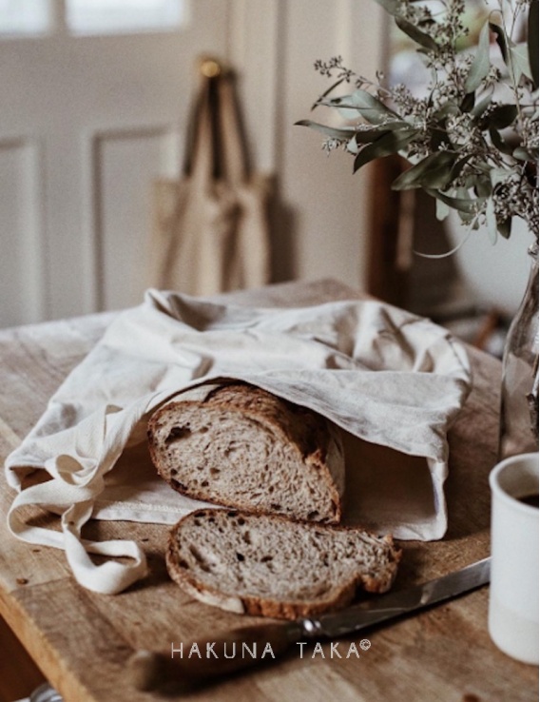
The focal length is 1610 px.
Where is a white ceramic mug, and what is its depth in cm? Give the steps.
Location: (515, 557)
Edges: (513, 457), (517, 658)
Size in pixels = sqrt((517 - 513)**2 + (658 - 457)**2) = 201 px
Actual size ~ 11.1 cm
Distance = focal length * actual size / size in pixels = 1610 * 11.1 / 201 = 88.9 cm
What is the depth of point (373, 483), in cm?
109.7
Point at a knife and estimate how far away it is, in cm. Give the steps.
Location: (293, 633)
Edges: (133, 678), (487, 575)
Size in pixels = sqrt((487 - 133)**2 + (678 - 575)**2) = 369 px
Actual size ~ 20.5 cm
Distance = focal length * actual size / size in pixels = 1610 * 20.5 / 369 = 89.4 cm
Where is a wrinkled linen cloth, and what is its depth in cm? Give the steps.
Location: (260, 350)
Edges: (9, 460), (469, 369)
Size in pixels = sqrt((469 - 9)**2 + (460 - 369)**2) = 469 px
Actual size ~ 32.6 cm
Distance = focal length * actual size / size in pixels = 1610 * 32.6 / 469 = 111.9 cm
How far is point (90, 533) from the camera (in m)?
1.027
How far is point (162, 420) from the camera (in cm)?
106.2
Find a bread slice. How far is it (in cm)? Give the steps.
Location: (277, 562)
Edges: (166, 555), (395, 570)
Size in pixels = sqrt((395 - 166)**2 + (570 - 555)**2) = 229 px
Actual size ~ 13.9 cm
Distance = focal length * actual size / size in pixels = 1610 * 13.9 / 229 = 97.7 cm
